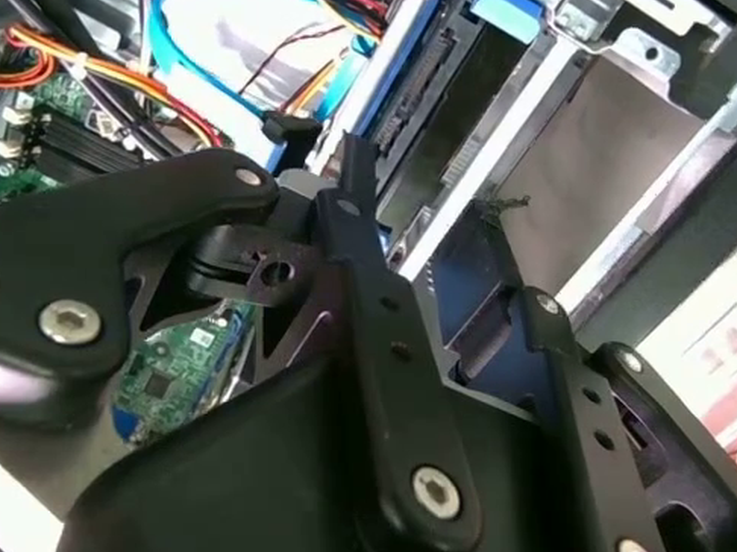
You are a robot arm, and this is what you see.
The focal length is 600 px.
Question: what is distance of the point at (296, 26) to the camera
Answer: Maybe 29.2 cm.

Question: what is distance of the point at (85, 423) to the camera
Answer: Maybe 6.8 cm.

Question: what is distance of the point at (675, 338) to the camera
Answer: Maybe 38.6 cm.

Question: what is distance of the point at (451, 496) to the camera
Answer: Maybe 6.7 cm.

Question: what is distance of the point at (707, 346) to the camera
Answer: Maybe 38.8 cm.

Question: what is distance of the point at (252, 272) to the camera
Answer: Maybe 10.9 cm.

